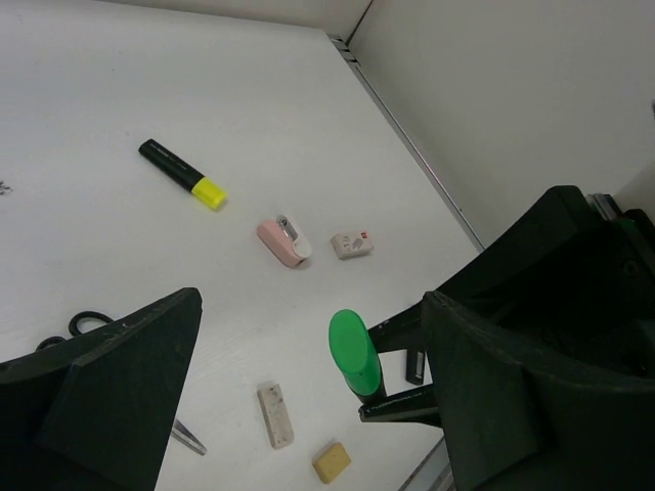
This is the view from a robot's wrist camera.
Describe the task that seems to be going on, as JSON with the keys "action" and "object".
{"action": "gripping", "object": "green-ended item"}
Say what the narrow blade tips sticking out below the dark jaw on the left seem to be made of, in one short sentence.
They seem to be made of metal.
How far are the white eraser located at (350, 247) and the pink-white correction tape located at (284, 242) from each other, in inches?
4.1 inches
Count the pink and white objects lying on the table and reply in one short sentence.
There is one pink and white object on the table.
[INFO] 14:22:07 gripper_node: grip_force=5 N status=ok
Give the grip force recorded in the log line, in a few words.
5 N
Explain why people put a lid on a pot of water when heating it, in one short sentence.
A lid traps heat and steam, so the water boils sooner.
